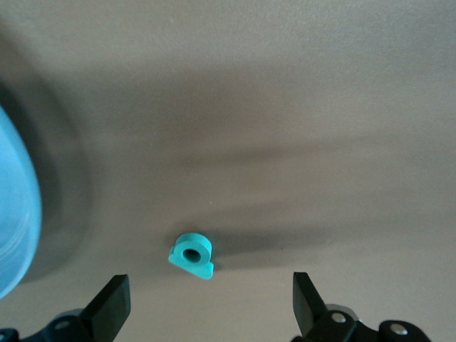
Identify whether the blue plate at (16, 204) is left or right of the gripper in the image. left
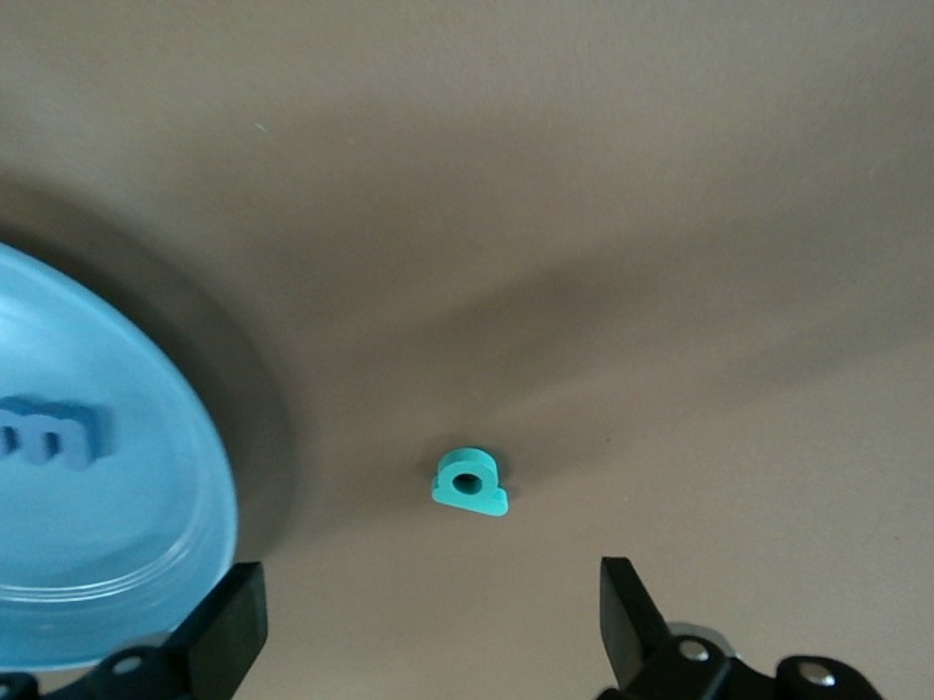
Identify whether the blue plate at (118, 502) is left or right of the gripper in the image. left
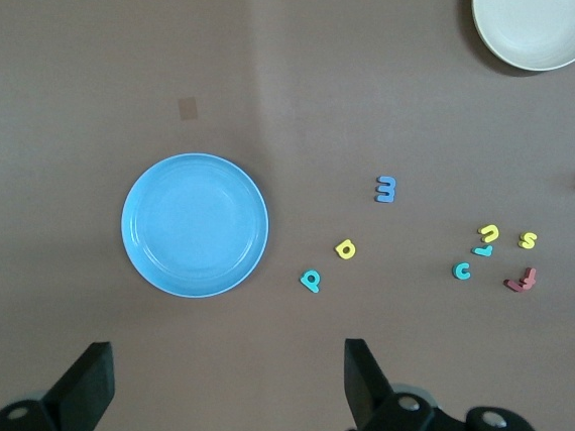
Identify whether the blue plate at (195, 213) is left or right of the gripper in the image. left
